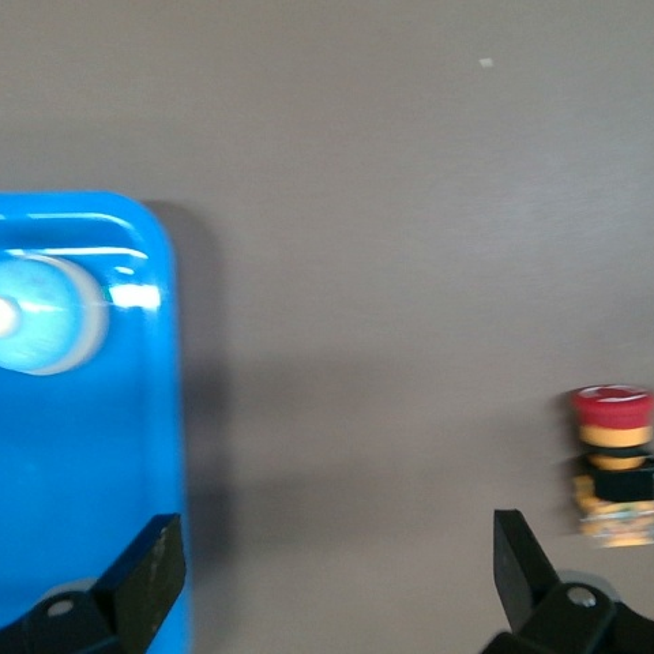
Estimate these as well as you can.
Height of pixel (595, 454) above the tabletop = 22 millimeters.
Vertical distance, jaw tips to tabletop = 128 millimeters.
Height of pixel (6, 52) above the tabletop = 0 millimeters.
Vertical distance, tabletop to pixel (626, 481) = 28 millimeters.
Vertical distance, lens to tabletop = 288 millimeters.
